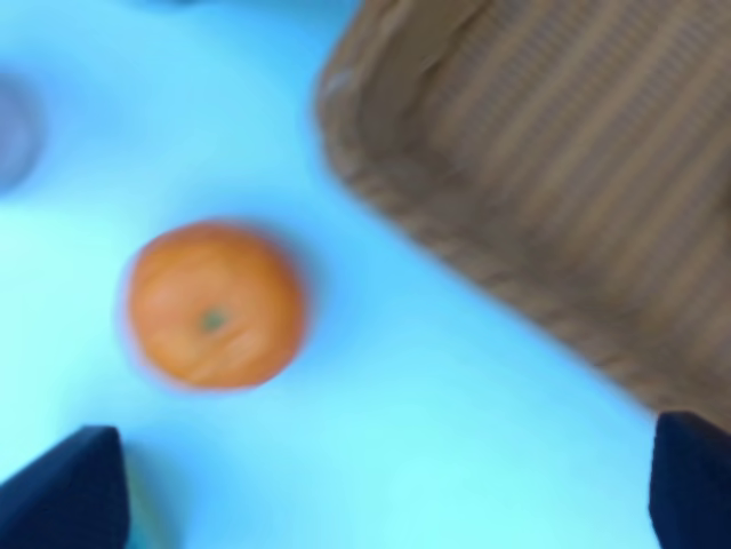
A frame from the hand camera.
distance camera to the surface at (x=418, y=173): 27.7 cm
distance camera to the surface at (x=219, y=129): 30.3 cm
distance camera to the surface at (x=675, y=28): 29.6 cm
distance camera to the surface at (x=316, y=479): 32.2 cm
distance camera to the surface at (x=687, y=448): 10.6 cm
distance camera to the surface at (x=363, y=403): 32.0 cm
